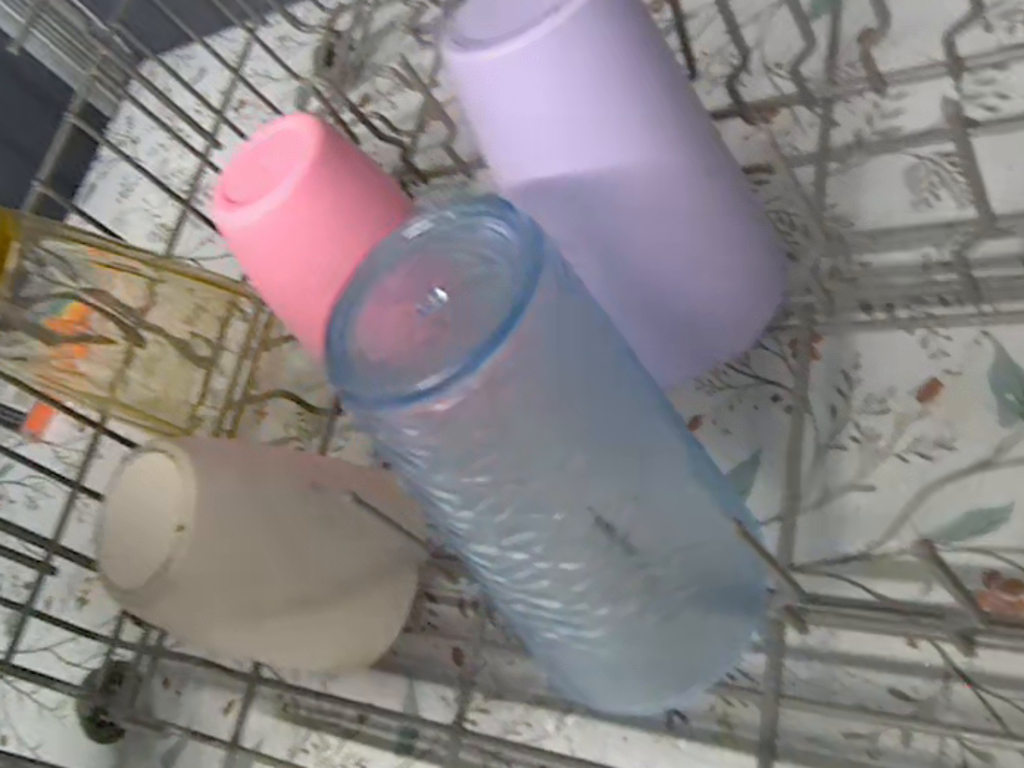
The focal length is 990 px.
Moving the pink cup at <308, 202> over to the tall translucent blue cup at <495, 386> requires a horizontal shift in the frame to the right.
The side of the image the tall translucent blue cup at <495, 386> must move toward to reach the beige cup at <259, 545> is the left.
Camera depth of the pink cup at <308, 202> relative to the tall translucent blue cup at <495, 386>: farther.
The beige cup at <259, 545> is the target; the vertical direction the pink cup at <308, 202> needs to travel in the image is down.
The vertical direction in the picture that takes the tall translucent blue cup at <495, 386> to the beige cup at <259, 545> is down.
